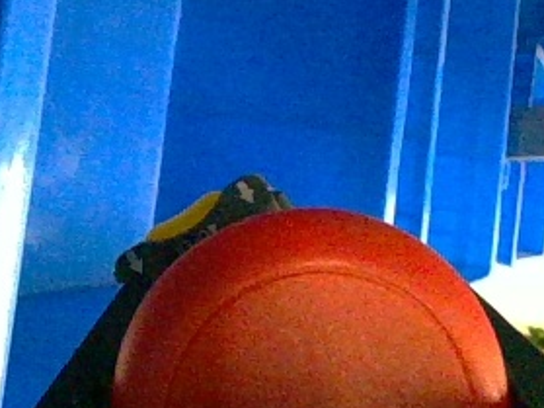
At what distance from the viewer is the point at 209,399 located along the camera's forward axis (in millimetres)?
70

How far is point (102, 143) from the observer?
458mm

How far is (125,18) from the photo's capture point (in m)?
0.466

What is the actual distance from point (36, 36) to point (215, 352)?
0.125 m

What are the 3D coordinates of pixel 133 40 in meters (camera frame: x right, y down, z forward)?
(-0.087, -0.103, 0.477)

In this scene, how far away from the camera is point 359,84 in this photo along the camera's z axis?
0.482 metres

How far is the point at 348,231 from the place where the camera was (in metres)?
0.074

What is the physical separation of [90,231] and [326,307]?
1.313 feet

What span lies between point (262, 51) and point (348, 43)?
57 millimetres

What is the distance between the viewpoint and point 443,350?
73 millimetres

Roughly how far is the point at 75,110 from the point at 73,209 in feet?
0.186

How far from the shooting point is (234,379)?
0.070 metres

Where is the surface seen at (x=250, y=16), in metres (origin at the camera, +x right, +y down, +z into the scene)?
(-0.014, -0.124, 0.506)

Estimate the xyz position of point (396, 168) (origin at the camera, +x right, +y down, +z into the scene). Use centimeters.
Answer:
(7.5, -2.2, 47.9)

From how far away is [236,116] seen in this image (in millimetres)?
508

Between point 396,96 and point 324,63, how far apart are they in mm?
50

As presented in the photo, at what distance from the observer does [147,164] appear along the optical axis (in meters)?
0.503

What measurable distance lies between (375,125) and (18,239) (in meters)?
0.330
